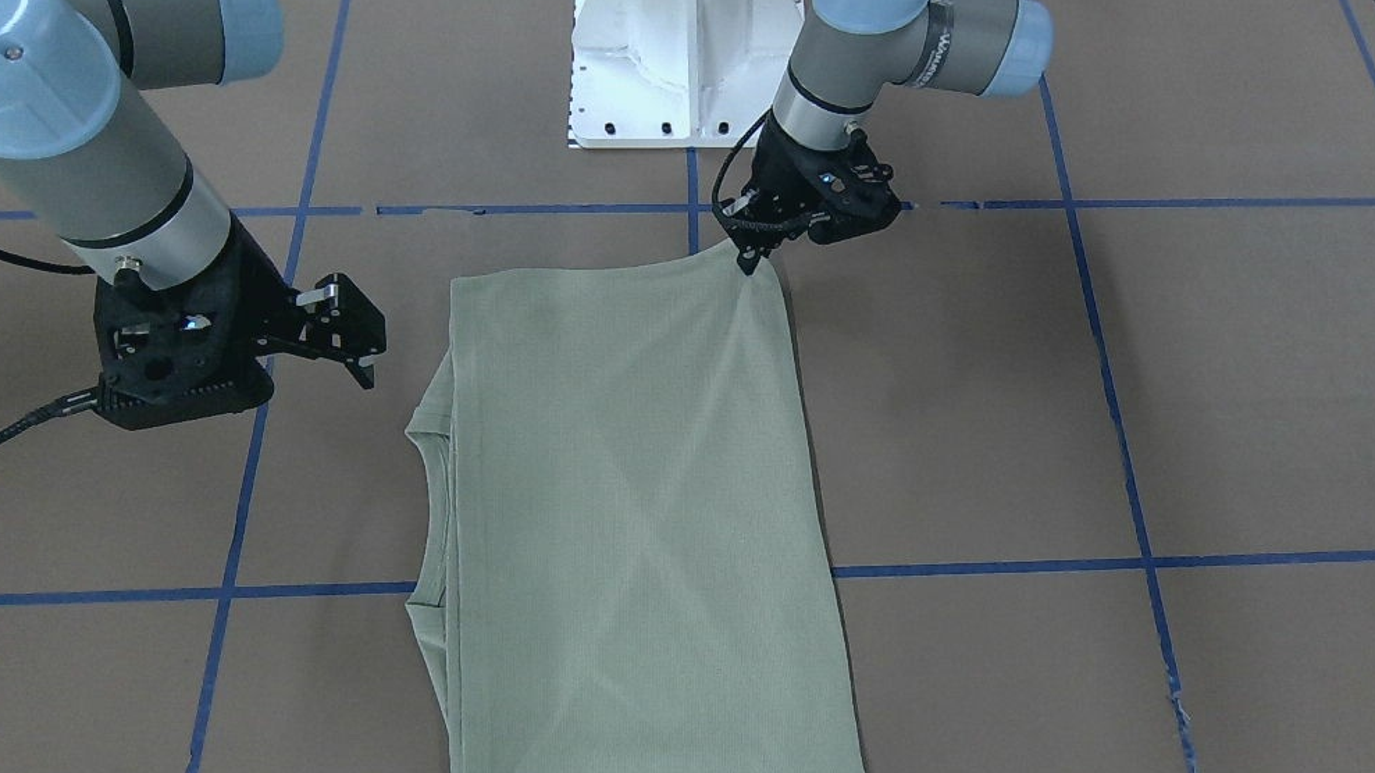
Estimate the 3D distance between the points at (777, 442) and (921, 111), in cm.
45.3
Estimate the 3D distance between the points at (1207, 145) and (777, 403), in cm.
59.7
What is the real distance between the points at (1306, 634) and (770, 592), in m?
0.471
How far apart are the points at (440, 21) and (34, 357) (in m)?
0.545
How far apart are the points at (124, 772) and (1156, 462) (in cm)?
91.4
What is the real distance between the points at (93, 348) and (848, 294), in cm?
71.9
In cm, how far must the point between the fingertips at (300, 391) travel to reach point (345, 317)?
11.1
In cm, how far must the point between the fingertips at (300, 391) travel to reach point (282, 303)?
11.4
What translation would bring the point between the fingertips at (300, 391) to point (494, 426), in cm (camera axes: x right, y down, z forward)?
8.2, 2.0, 19.6
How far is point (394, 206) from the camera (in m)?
0.978
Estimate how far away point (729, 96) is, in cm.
104.1
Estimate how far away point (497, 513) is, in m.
0.841
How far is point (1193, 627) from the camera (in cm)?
83.8
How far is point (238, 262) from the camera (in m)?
0.533
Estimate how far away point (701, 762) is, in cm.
75.4
